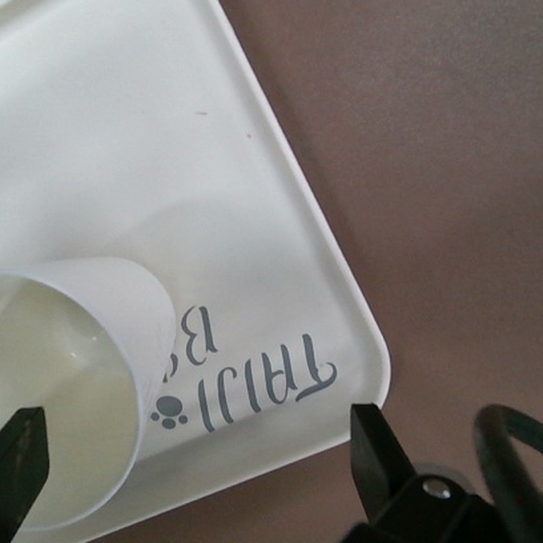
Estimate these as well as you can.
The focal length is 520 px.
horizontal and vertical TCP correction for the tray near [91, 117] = left: 48 millimetres, up: 98 millimetres
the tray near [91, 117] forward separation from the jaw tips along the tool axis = 65 millimetres
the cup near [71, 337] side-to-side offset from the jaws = left: 57 millimetres
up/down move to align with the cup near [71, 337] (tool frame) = up: 6 millimetres
